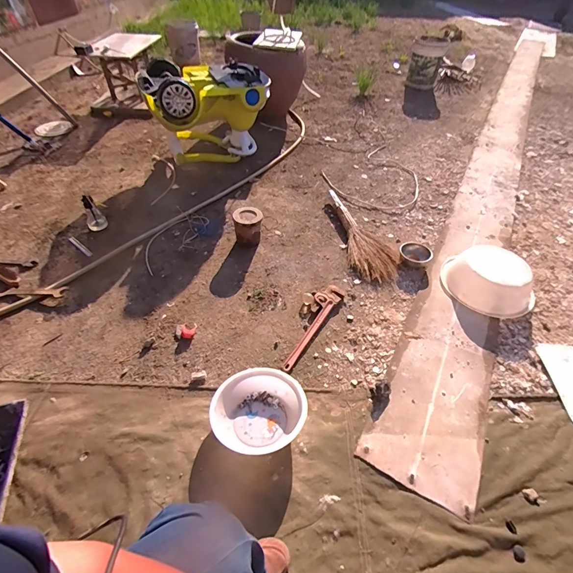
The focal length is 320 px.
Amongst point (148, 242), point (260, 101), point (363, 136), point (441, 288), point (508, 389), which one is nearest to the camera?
point (508, 389)

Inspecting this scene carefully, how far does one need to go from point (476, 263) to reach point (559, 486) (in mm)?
705

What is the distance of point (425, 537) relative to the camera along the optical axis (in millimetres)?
711

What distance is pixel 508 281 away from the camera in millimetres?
1109

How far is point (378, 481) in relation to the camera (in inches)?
31.15

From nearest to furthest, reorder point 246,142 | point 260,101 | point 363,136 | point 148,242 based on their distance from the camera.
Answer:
1. point 148,242
2. point 260,101
3. point 246,142
4. point 363,136

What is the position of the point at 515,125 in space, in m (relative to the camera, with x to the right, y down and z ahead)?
(1.575, -1.105, 2.222)

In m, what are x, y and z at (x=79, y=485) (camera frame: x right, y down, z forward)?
(-0.503, 0.486, 0.782)

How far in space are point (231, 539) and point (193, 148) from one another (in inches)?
82.41

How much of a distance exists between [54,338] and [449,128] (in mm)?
2554

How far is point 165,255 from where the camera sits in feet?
4.695

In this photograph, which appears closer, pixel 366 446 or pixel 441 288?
pixel 366 446

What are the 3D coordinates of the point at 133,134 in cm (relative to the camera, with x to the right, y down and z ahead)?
(-103.9, -103.3, 221.6)

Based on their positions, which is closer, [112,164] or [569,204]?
[569,204]

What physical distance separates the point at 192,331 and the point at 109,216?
905 mm

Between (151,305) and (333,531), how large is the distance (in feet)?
3.110

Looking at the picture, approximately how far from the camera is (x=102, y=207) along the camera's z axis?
1.547 meters

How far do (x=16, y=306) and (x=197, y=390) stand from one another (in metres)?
0.801

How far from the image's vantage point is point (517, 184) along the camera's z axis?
69.05 inches

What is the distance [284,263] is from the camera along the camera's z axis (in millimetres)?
1374

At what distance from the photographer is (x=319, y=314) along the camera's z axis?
3.834 ft

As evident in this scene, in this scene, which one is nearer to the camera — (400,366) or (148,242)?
(400,366)

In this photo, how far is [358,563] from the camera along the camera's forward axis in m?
0.689
